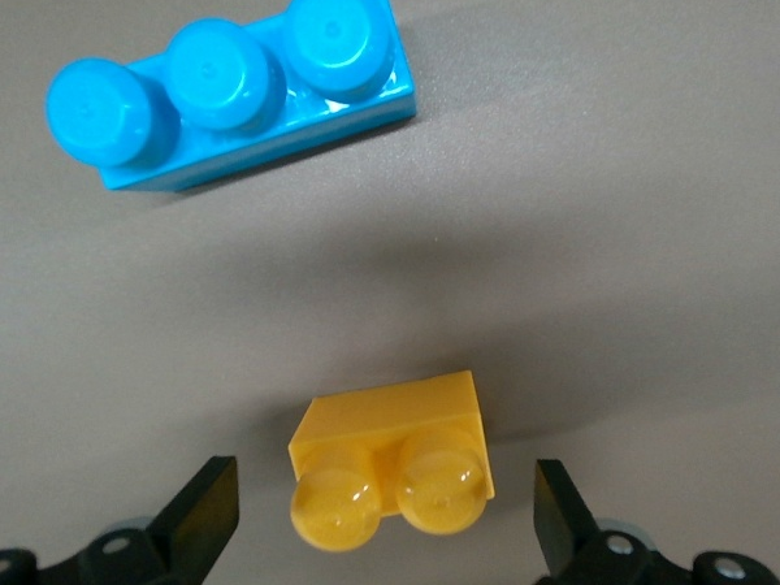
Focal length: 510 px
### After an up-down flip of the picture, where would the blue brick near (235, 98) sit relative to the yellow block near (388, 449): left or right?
Left

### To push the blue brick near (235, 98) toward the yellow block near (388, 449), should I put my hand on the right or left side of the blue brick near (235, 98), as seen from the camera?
Left

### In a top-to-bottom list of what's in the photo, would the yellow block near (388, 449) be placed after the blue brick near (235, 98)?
Yes

